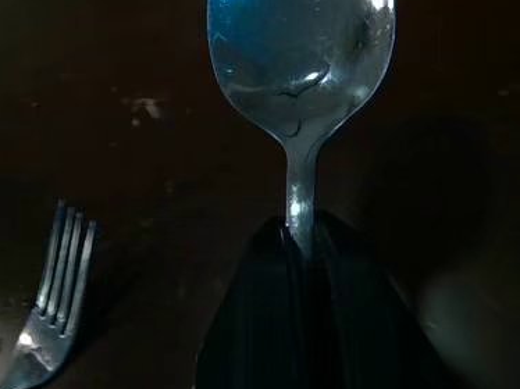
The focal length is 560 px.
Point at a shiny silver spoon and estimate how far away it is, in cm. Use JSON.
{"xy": [302, 20], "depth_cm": 11.9}
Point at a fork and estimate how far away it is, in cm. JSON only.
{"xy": [45, 339], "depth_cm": 15.6}
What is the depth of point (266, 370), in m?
0.071
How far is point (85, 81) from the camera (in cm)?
21.0
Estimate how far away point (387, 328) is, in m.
0.075
